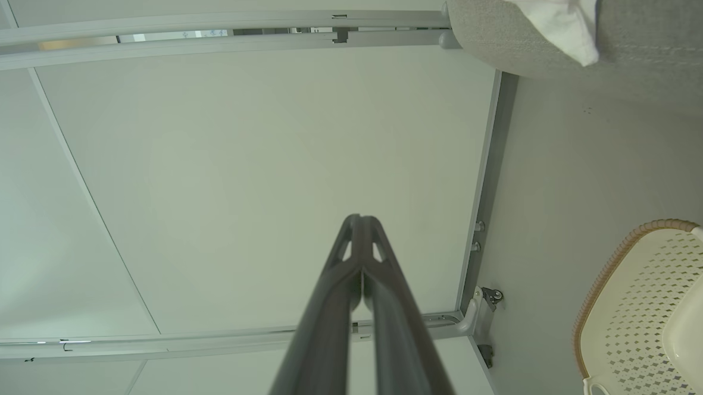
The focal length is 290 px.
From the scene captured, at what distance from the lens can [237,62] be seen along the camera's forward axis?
0.725 meters

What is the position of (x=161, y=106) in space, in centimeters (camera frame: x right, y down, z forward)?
(-49.7, -23.8, 75.6)

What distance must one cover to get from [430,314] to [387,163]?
647 mm

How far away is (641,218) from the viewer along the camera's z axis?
477mm

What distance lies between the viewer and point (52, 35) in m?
0.669

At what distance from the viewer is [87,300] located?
101.7 centimetres

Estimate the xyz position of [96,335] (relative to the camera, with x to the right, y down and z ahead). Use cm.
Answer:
(-99.4, 53.9, 109.4)

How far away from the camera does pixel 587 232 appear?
1.951 feet

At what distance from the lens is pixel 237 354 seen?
1028 millimetres

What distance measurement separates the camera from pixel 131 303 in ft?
3.385

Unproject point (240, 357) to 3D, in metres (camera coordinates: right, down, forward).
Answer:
(-0.392, 0.565, 1.019)

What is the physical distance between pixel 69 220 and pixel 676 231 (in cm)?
137.5

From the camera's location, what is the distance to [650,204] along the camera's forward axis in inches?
18.14

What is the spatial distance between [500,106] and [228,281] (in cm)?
103.4

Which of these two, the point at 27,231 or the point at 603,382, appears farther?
the point at 27,231

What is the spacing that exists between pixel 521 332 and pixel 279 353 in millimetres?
789

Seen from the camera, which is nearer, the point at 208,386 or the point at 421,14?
the point at 421,14

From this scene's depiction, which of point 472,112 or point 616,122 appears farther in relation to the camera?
point 472,112

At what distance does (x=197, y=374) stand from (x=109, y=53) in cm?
100.0

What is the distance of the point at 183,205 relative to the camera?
87.9 cm

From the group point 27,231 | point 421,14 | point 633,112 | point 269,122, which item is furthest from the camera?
point 27,231

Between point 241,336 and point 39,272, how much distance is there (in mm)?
725

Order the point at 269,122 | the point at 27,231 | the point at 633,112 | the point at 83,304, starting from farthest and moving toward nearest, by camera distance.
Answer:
the point at 83,304 > the point at 27,231 > the point at 269,122 > the point at 633,112
